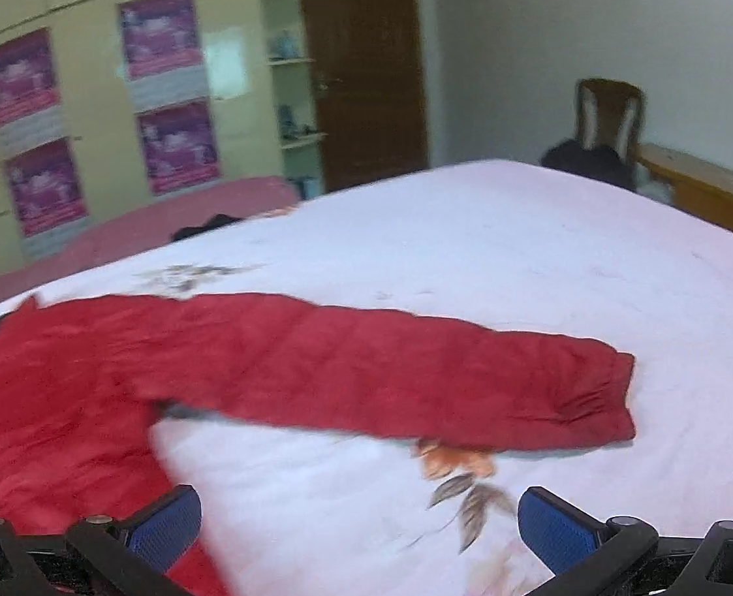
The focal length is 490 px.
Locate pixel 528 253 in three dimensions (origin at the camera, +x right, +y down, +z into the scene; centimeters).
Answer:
(18.1, -5.4, 53.3)

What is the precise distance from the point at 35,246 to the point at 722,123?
3.00m

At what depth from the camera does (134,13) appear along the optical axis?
186.0 cm

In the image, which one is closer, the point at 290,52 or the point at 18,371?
the point at 18,371

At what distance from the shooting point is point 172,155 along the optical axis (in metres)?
2.24

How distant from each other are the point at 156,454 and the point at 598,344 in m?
0.34

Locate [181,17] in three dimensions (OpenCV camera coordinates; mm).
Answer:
(-866, -1384, 1972)

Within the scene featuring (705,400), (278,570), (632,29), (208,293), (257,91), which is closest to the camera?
(278,570)

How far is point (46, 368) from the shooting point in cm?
41.1

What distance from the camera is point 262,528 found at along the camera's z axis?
25.0cm

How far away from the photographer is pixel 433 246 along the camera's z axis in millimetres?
562

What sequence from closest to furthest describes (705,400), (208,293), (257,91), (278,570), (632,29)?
(278,570) < (705,400) < (208,293) < (632,29) < (257,91)

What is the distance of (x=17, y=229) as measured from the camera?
6.418ft

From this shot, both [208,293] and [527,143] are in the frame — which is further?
[527,143]

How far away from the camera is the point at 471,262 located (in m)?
0.52

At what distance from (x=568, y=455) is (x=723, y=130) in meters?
1.75

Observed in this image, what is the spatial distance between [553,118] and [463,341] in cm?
222.7

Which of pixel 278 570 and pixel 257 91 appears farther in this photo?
pixel 257 91

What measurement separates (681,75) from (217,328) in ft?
6.24

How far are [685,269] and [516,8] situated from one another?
89.11 inches

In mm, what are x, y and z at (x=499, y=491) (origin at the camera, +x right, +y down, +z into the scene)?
(77, 109, 259)

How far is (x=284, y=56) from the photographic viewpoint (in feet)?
8.28

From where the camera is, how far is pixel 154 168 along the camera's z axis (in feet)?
7.29
